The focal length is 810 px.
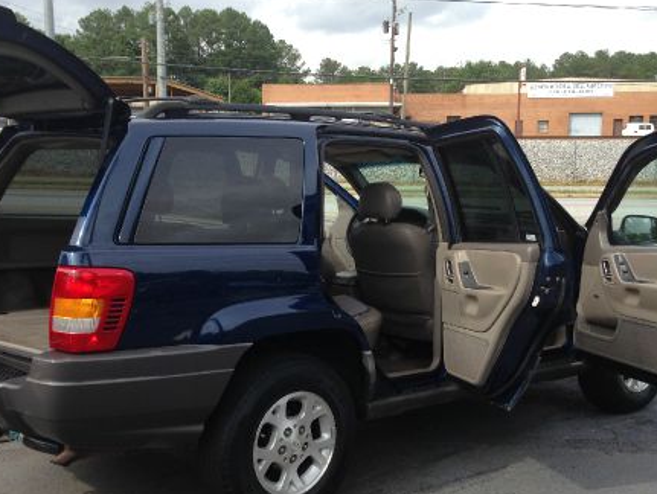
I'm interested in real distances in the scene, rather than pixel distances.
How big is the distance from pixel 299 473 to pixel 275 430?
11.5 inches

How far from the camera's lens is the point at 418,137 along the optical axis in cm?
443

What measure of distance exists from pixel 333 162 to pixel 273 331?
205 cm

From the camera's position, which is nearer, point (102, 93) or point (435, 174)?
point (102, 93)

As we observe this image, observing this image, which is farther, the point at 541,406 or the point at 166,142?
the point at 541,406

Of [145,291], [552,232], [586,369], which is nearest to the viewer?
[145,291]

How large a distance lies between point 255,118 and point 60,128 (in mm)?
1070

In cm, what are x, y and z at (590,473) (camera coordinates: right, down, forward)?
(145, 125, 442)

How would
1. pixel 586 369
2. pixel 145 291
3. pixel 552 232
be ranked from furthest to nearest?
pixel 586 369 → pixel 552 232 → pixel 145 291

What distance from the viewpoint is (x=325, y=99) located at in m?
61.4

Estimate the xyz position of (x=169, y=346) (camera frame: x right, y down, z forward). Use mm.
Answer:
(-637, 401, 3229)

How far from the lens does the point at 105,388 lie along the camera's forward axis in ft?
10.1

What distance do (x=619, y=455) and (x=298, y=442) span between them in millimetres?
2143

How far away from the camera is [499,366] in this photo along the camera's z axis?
4.04 m

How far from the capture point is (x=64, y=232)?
469 cm

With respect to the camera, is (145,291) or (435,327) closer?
(145,291)

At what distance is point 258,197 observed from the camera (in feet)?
11.9

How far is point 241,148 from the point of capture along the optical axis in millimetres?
3608

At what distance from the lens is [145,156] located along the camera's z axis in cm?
335

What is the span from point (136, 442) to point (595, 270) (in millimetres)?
3031

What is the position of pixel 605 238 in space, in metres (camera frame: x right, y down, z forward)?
(1.71, -0.05, 5.00)

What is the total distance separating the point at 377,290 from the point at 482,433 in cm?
114

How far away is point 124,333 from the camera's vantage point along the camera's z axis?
123 inches
